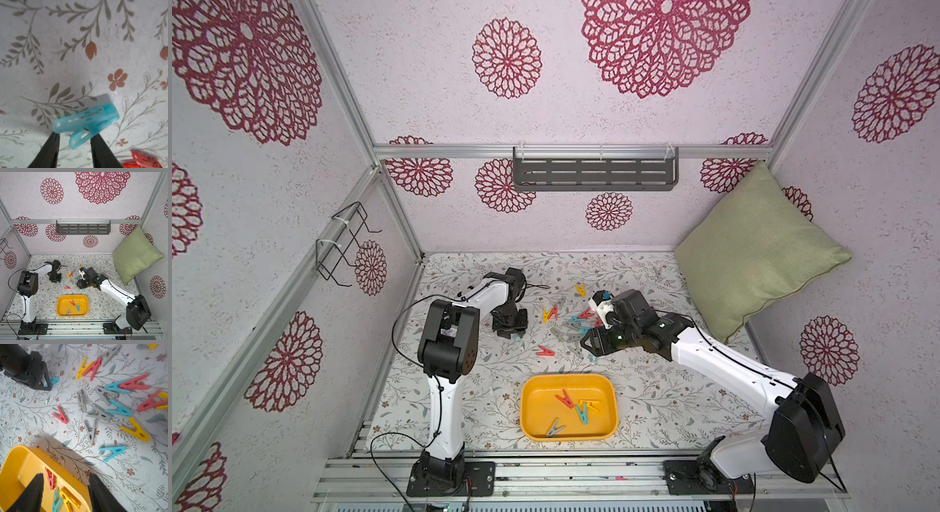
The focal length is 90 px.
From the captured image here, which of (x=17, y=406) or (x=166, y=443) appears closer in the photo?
(x=166, y=443)

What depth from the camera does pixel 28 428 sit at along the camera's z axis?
0.291 metres

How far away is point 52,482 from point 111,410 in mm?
225

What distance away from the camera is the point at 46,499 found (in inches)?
9.83

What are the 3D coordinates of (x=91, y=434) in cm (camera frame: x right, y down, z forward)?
(1.6, 1.5, 23.6)

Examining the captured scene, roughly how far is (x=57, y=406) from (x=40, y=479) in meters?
0.226

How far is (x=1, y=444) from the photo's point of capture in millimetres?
310

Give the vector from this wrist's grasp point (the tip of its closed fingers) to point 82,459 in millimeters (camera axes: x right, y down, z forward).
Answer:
(11, 26, 152)

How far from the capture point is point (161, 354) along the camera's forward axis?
23.7cm

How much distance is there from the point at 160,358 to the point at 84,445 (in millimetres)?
242

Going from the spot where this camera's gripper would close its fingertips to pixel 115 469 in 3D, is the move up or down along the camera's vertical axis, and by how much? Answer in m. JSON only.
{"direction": "down", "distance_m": 0.037}

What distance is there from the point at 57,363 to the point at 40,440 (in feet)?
0.786

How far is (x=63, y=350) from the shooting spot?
0.964ft

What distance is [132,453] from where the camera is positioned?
0.745 feet

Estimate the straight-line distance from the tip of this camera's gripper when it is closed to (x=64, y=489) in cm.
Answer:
18.2

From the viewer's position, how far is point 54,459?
10.24 inches

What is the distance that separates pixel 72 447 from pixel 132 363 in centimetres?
23.9

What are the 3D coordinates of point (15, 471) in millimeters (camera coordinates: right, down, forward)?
(-210, 126, 256)

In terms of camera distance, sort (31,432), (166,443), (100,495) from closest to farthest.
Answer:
(100,495) < (166,443) < (31,432)

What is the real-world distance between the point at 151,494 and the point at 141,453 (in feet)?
0.236

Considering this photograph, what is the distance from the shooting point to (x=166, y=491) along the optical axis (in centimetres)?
21.0

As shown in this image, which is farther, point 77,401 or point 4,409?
point 4,409

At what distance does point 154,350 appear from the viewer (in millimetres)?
241

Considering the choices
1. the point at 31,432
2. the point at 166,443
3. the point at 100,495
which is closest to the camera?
the point at 100,495

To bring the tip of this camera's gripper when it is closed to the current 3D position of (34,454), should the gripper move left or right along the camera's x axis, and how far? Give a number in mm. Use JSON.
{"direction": "left", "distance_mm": 96}

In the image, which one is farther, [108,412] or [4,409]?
[4,409]

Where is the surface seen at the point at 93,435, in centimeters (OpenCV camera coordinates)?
(2.1, 1.6, 23.5)
